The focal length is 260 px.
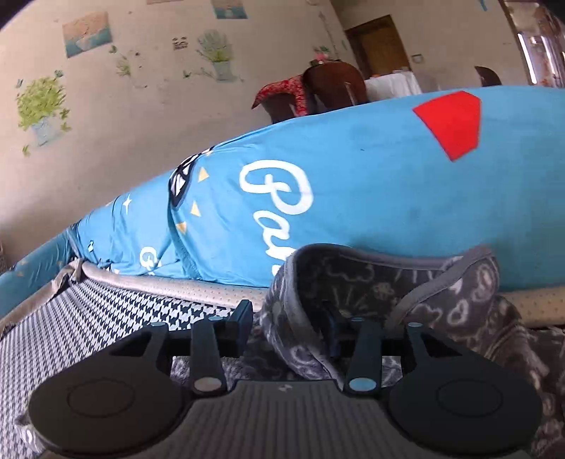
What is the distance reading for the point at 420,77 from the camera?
9.231 feet

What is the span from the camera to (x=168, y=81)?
1.313 metres

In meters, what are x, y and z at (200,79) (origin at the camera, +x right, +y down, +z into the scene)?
(-0.559, -1.110, 1.445)

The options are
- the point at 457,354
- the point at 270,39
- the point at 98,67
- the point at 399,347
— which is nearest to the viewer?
the point at 457,354

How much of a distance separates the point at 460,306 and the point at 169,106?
5.585ft

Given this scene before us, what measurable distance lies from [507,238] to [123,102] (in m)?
1.721

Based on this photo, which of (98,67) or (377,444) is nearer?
(377,444)

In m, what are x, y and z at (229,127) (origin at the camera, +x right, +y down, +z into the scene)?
(-0.361, -0.772, 1.586)

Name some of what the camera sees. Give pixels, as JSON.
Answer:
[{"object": "collar", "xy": [353, 268]}, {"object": "bright blue cushion", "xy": [370, 197]}]

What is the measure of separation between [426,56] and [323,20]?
1.573m

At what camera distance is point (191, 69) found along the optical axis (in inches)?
54.99

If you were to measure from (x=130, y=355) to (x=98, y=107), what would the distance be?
165.1 cm

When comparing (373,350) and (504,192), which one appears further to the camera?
(504,192)

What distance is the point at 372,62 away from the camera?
3241mm

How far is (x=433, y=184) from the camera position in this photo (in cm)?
18.3

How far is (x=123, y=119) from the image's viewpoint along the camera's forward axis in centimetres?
117.9

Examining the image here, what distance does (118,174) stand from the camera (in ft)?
3.918

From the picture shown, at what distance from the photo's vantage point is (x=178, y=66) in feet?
4.395
